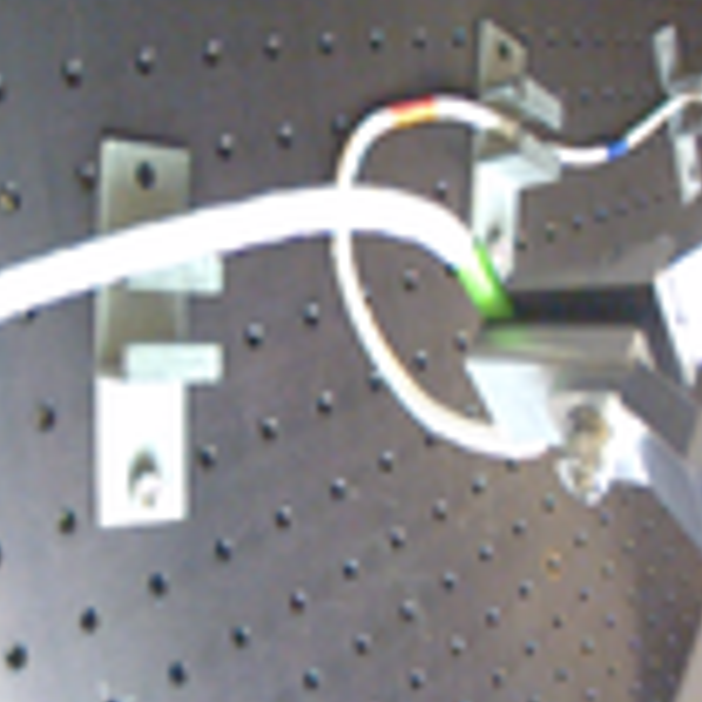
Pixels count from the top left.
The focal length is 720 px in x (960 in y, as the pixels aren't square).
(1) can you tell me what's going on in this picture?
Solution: white cables run past metal brackets mounted on a dark board full of small holes, with one thin cable curving in a loop.
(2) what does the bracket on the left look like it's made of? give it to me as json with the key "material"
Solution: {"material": "metal"}
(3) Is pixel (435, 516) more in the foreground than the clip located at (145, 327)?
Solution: no
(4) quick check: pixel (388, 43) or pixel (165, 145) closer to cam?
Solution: pixel (165, 145)
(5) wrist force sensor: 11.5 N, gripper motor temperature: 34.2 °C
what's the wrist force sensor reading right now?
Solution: it reads 11.5 N
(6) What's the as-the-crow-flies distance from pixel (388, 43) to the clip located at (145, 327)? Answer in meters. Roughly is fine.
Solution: 0.14 metres
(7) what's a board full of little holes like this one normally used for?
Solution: it's normally used for mounting parts and fixtures in different positions.
